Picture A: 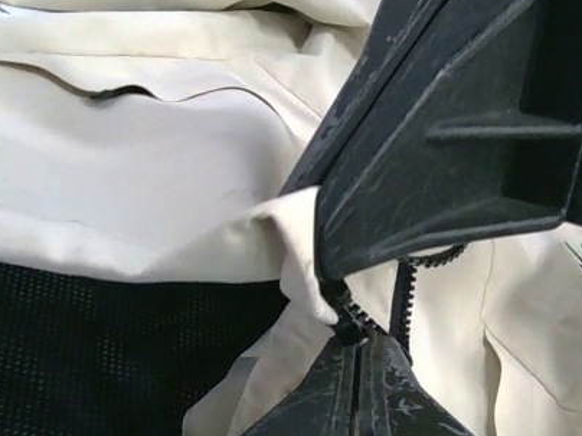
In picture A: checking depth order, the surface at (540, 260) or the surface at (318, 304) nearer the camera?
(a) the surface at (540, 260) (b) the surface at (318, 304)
b
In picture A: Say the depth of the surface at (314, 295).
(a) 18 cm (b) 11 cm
b
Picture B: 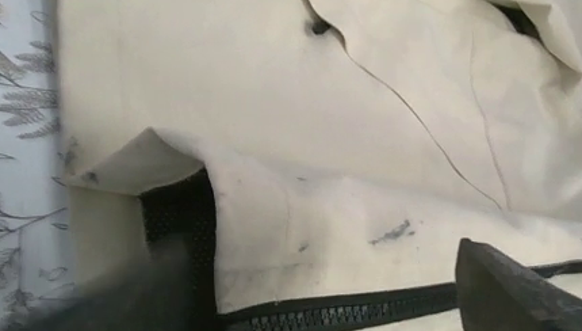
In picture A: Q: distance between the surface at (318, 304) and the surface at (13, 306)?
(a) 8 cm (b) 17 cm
b
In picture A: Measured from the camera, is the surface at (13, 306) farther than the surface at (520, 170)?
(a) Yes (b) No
a
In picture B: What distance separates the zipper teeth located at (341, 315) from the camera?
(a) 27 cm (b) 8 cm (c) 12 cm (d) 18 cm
d
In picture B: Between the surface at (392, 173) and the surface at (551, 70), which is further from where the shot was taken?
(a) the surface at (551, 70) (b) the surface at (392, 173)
a
